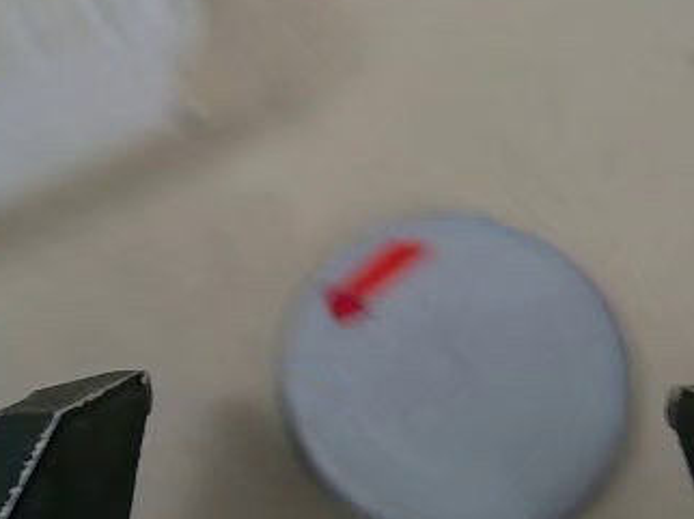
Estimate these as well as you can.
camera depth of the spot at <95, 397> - 0.08 m
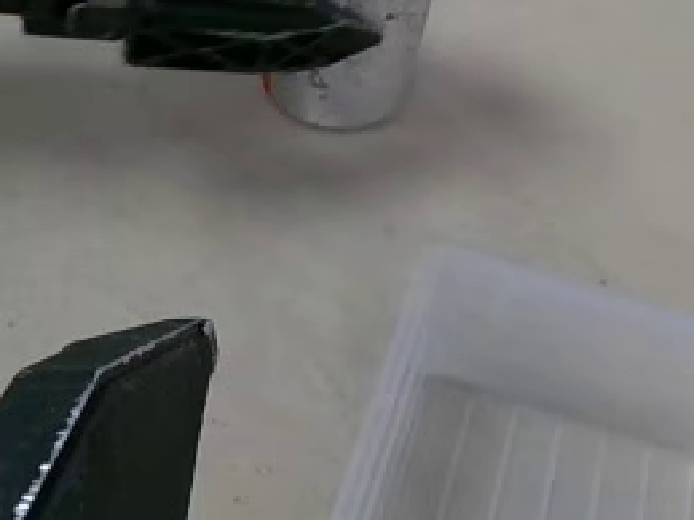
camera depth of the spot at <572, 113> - 0.37 m
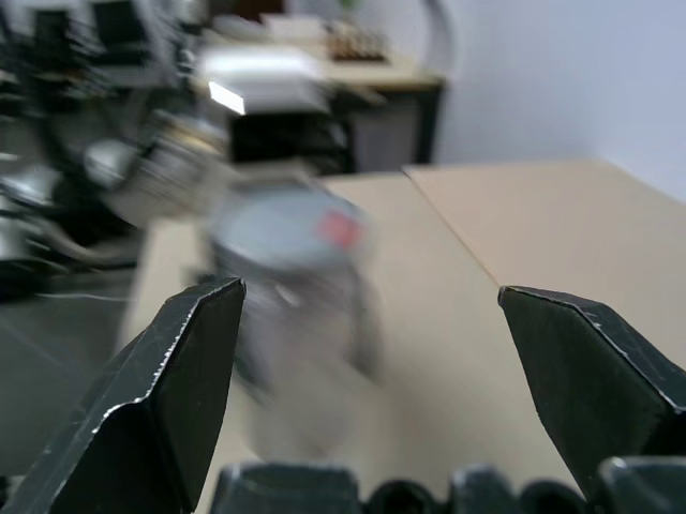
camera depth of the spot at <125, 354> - 0.06 m
